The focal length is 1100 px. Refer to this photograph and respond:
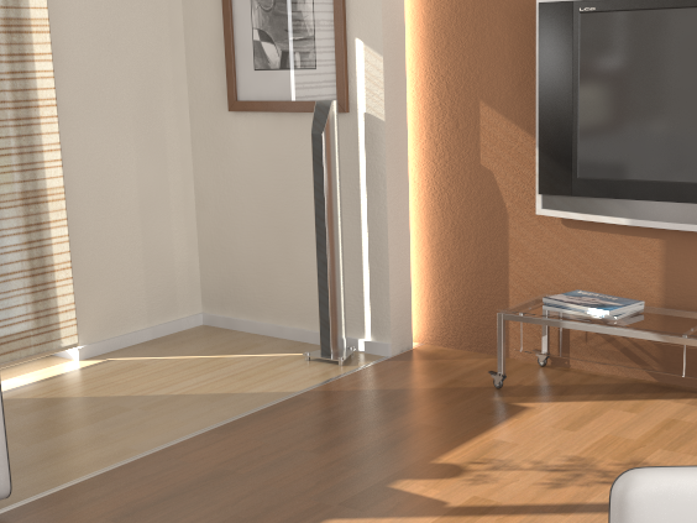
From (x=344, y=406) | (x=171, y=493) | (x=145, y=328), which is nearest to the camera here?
(x=171, y=493)

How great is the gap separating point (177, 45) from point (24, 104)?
0.96 m

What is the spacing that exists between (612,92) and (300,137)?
1515mm

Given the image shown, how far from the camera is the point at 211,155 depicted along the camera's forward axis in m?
5.53

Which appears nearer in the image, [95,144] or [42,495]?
[42,495]

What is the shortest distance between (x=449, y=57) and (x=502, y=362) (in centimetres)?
139

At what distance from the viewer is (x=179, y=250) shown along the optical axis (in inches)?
221

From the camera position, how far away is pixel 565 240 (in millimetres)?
4650

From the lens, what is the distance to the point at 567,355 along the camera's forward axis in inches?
169

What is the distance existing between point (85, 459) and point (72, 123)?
179 cm

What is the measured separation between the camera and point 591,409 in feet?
13.7

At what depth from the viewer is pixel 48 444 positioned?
13.2 ft

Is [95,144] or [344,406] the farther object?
[95,144]

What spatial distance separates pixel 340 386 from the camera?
15.1 ft

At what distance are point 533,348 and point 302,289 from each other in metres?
1.34

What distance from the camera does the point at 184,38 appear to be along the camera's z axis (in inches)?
217

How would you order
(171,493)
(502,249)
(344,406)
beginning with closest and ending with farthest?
1. (171,493)
2. (344,406)
3. (502,249)

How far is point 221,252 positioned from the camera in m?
5.60

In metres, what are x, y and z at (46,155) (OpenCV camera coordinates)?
(-1.34, -0.47, 4.91)

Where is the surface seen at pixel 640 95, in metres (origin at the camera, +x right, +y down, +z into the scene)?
(1.13, -0.64, 4.24)

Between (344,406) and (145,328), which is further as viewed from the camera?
(145,328)

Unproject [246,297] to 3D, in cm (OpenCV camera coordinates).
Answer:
(-51, 18, 555)

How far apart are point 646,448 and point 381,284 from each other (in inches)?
63.6
